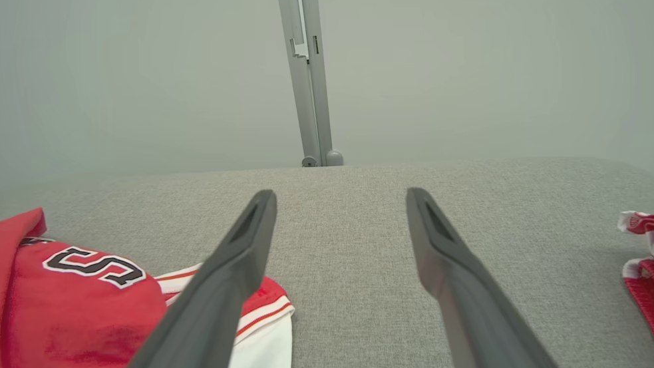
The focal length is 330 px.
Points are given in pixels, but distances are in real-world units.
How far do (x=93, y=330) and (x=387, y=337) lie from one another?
18.7 centimetres

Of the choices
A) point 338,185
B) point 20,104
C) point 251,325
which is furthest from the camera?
point 20,104

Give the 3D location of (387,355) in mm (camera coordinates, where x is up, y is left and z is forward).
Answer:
(-115, -40, 222)

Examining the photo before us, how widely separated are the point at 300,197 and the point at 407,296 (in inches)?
7.02

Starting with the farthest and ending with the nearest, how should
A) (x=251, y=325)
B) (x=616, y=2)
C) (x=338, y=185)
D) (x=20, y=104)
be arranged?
(x=20, y=104), (x=616, y=2), (x=338, y=185), (x=251, y=325)

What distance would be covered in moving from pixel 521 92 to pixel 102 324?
75.3cm

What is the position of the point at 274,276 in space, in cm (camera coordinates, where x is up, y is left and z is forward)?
(-8.0, 4.6, 28.6)

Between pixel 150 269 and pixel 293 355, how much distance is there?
169mm

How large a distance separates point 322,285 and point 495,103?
590mm

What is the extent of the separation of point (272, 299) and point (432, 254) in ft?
0.642

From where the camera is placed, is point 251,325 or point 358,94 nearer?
point 251,325

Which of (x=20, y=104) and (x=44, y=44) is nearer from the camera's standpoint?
(x=44, y=44)

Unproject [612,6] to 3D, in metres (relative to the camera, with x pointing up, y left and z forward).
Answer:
(0.318, -0.513, 0.557)

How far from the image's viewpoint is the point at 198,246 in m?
0.330

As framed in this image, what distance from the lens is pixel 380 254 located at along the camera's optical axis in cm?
29.8

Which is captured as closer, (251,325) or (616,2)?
(251,325)

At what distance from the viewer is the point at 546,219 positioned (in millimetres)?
320

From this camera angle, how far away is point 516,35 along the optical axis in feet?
1.979

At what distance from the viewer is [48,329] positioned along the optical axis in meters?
0.194

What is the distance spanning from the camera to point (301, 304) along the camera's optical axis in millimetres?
260

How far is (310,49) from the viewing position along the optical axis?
660mm

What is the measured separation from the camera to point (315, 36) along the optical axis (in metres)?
0.647

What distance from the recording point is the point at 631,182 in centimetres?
37.6
